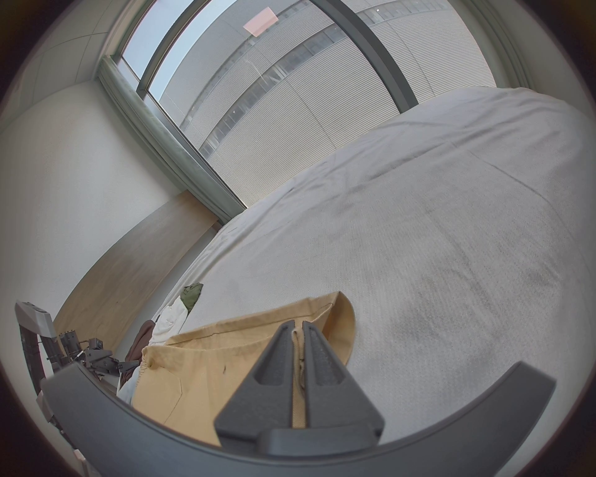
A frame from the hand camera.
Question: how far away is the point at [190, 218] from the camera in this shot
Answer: 1131 millimeters

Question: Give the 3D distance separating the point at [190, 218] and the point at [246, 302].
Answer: 1213 millimeters

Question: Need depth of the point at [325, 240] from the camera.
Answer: 228 millimeters

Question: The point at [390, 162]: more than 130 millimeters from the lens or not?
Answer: yes

